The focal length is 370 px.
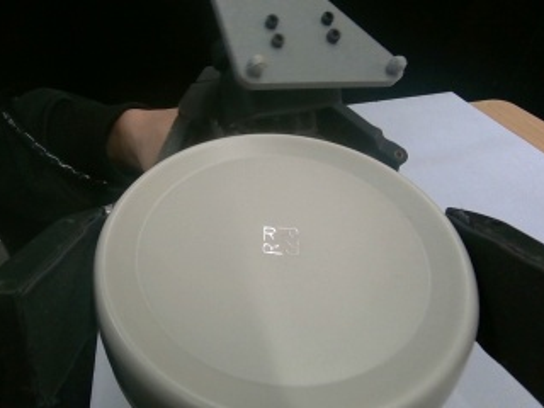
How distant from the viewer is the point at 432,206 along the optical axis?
89mm

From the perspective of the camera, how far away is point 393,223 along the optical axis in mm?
85

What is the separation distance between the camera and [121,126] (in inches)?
9.63

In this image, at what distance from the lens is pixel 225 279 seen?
7.2cm

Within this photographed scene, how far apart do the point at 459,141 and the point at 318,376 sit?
488mm

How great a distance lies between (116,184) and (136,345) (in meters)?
0.21

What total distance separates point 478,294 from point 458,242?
0.039ft

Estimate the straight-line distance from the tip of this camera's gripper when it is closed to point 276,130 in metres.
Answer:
0.07

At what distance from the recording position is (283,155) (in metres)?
0.10

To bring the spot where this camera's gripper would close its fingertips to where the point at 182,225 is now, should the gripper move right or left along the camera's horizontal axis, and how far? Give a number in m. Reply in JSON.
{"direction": "left", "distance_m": 0.018}

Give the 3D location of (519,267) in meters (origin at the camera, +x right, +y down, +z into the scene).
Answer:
(0.046, 0.012, 0.073)

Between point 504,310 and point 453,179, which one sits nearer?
point 504,310

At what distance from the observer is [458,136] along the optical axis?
490mm

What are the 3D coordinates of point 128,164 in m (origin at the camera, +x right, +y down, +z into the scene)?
(-0.100, -0.028, 0.248)

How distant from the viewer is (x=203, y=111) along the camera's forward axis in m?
0.16

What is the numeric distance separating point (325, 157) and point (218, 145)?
0.03 meters

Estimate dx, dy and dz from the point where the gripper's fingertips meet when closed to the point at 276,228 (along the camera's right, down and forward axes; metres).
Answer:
(0.002, -0.001, -0.032)

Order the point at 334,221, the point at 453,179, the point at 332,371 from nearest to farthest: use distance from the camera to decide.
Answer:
1. the point at 332,371
2. the point at 334,221
3. the point at 453,179

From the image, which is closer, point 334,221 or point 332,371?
point 332,371

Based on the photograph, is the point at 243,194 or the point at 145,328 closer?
the point at 145,328

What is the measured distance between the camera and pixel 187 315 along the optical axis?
0.07 metres

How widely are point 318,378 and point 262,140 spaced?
0.196 ft

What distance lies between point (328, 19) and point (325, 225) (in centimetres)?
8.5

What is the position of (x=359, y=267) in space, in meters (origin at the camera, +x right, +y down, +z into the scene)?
(0.018, 0.013, 0.077)

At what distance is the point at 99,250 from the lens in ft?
0.23

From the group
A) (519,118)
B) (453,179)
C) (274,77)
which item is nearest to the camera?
(274,77)

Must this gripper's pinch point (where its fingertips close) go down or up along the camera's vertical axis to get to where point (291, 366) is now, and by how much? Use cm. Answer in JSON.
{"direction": "down", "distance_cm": 2.1}
